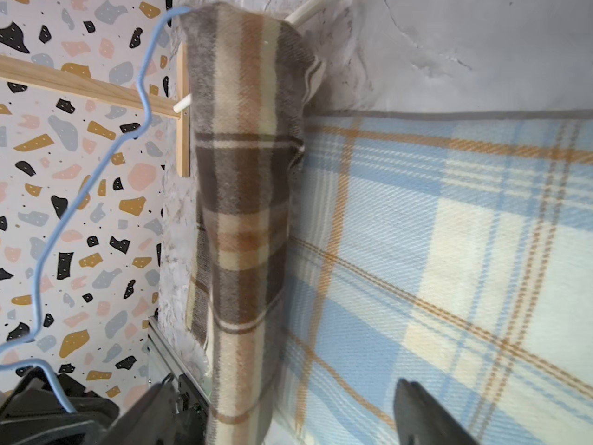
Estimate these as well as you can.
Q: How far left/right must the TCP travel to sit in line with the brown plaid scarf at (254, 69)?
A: Left 2.4 centimetres
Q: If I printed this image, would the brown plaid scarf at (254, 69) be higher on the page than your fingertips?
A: Yes
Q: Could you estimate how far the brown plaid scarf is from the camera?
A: 20.9 centimetres
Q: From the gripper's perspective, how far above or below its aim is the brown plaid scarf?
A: Up 7.8 centimetres
